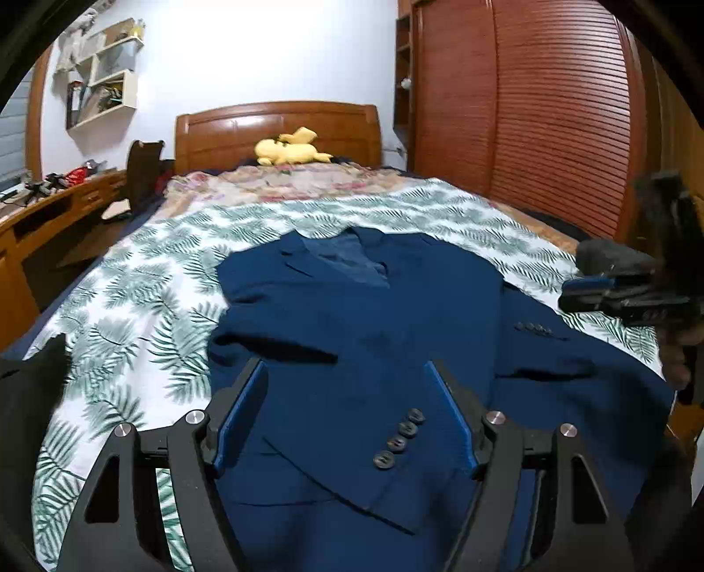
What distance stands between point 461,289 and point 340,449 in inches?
10.85

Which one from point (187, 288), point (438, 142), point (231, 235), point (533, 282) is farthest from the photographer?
point (438, 142)

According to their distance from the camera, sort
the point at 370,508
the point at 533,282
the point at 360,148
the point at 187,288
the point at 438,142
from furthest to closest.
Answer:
the point at 360,148 > the point at 438,142 > the point at 533,282 > the point at 187,288 > the point at 370,508

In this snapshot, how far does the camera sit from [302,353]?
0.256 meters

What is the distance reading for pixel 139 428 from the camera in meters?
0.166

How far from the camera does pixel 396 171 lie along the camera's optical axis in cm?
150.2

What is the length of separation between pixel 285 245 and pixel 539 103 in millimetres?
1055

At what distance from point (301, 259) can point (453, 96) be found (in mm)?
1304

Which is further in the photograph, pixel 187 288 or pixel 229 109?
pixel 229 109

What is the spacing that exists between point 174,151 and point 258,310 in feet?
5.635

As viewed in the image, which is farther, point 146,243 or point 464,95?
point 464,95

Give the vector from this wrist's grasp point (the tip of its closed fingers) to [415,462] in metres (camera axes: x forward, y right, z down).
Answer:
(0.030, 0.049, 0.082)

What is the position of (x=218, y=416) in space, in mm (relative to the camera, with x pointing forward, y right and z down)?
(74, -41, 39)

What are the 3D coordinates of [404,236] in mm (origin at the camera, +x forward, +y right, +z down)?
(531, 119, -120)

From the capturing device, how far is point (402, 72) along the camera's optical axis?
1458 mm

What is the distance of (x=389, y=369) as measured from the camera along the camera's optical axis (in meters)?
0.251

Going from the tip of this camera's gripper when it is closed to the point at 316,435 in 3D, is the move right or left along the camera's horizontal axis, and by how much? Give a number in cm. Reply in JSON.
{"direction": "left", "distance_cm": 2.2}

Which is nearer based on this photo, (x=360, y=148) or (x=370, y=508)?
(x=370, y=508)

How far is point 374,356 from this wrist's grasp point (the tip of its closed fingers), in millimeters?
141

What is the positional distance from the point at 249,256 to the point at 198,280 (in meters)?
0.099

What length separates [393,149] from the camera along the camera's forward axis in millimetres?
1856

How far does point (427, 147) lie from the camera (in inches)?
54.66

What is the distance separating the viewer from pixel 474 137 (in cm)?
101.5

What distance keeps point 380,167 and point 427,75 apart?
2.361 ft

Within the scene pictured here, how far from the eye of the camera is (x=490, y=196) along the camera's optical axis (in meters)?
1.033

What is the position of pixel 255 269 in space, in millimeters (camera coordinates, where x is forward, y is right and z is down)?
(417, -144, -42)

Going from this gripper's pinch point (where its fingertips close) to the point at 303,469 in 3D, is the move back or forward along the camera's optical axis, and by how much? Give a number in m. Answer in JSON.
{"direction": "forward", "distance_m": 0.027}
